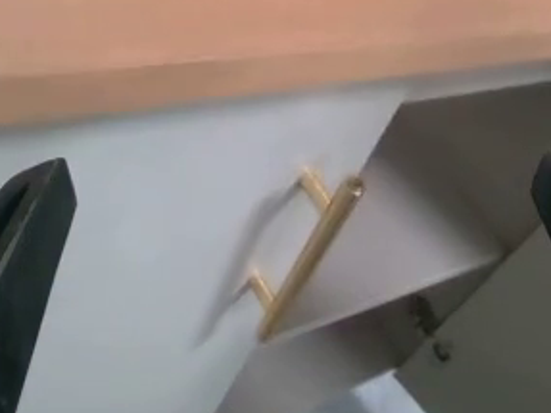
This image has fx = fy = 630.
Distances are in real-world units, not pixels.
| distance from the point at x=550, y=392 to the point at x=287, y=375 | 34.9cm |
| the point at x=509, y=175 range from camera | 74.8cm |
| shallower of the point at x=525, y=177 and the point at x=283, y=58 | The point at x=283, y=58 |
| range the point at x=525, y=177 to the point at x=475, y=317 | 20.3cm |
